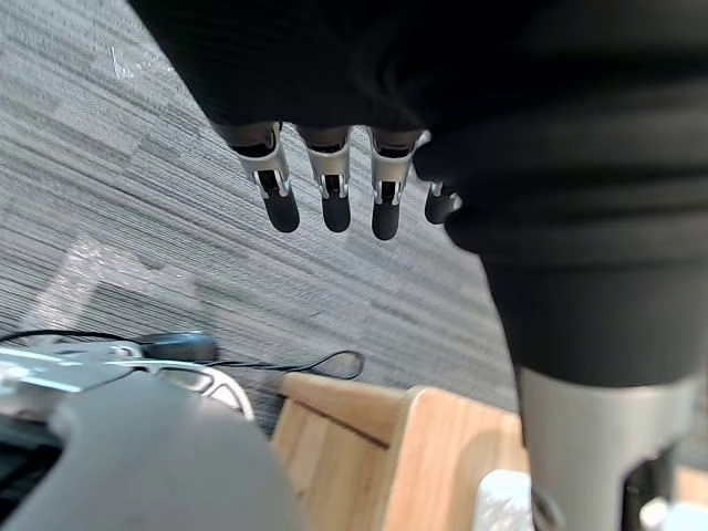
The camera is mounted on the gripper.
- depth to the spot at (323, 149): 5.7 inches
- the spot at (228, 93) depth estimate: 3.4 inches
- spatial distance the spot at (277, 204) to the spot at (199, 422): 4.7 inches
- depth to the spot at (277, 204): 6.7 inches
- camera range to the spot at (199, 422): 6.8 inches
